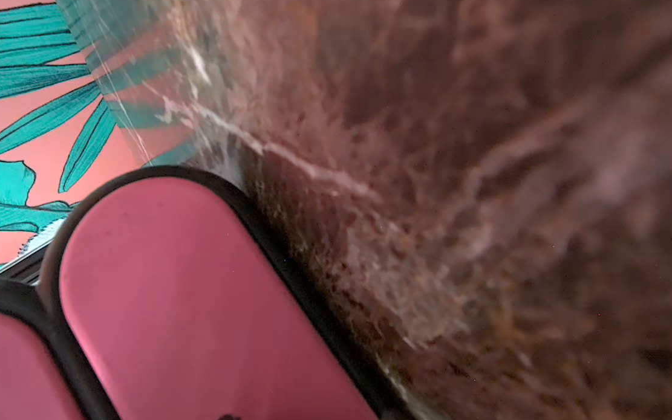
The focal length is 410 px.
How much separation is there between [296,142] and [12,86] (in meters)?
0.422

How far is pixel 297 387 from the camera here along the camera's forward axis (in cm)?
10.3

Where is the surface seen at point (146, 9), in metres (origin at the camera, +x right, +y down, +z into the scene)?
(-0.055, -0.054, 0.112)

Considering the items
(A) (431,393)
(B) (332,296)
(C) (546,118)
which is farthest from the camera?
(B) (332,296)

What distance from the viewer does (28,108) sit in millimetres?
390

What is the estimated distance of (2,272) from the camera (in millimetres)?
574

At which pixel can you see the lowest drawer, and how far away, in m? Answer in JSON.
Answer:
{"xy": [195, 305], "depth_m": 0.105}

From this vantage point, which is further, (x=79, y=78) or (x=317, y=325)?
(x=79, y=78)

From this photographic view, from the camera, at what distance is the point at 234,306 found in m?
0.106

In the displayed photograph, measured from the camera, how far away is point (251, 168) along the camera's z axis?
0.112 metres

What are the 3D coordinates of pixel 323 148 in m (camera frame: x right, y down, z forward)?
(-0.002, -0.010, 0.070)

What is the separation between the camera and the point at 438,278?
0.208 feet

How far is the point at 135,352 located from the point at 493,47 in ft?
0.331

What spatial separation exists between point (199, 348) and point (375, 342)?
4.5cm

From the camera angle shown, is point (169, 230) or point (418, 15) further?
point (169, 230)

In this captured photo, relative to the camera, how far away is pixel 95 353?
0.319 feet

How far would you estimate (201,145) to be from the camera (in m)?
0.148

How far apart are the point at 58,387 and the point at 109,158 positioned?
514 millimetres
